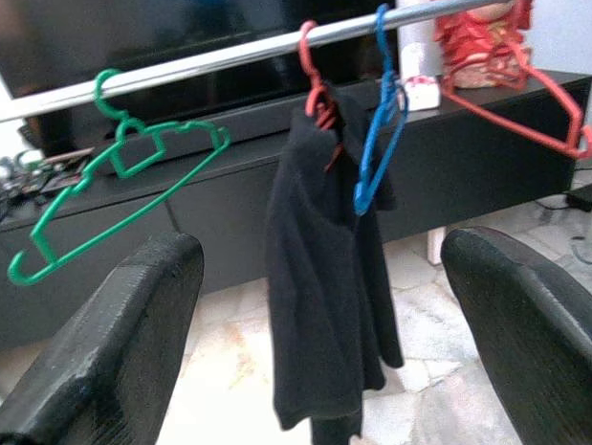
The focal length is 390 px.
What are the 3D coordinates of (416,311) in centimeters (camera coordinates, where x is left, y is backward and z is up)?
(-35.6, -114.6, -26.4)

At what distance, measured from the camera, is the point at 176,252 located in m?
0.082

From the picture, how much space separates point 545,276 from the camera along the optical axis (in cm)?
7.0

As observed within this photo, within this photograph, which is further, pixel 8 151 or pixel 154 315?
pixel 8 151

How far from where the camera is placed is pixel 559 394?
0.203 feet

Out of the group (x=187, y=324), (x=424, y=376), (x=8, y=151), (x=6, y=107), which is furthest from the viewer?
(x=8, y=151)

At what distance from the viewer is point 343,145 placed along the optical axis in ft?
1.579

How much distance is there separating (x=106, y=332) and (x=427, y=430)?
0.970 metres

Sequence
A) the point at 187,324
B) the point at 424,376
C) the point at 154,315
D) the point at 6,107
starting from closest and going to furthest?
the point at 154,315, the point at 187,324, the point at 6,107, the point at 424,376

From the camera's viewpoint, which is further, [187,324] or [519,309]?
[187,324]

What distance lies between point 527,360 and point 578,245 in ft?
3.009

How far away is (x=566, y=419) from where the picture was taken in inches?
2.41

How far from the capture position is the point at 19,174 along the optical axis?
3.631 feet

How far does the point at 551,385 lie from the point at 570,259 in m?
1.414

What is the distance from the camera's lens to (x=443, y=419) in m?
0.871

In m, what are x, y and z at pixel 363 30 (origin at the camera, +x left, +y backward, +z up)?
(-0.078, -0.446, 0.220)

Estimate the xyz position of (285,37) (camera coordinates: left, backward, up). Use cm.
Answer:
(1.2, -43.5, 20.5)

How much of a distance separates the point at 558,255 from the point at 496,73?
2.031 ft

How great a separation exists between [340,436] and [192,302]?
782 millimetres

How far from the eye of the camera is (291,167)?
419 mm

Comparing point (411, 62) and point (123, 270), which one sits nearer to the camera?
point (123, 270)

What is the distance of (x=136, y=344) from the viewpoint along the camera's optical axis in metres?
0.062

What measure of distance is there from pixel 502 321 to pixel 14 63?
1172 mm
